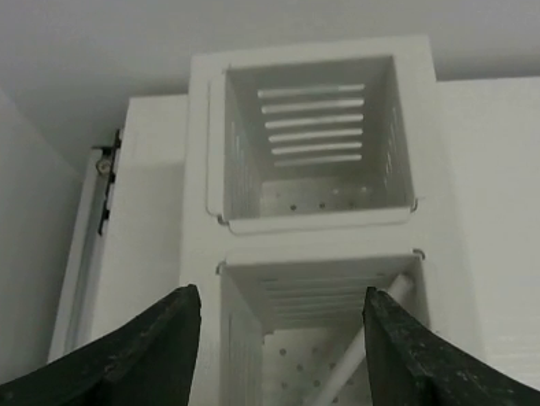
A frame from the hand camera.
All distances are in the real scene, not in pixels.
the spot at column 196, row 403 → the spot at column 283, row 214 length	0.161 m.
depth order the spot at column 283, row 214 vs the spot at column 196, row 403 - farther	The spot at column 283, row 214.
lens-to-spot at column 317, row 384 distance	0.273 m.
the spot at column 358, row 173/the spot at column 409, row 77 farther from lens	The spot at column 358, row 173.
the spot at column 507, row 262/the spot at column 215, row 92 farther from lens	The spot at column 507, row 262.
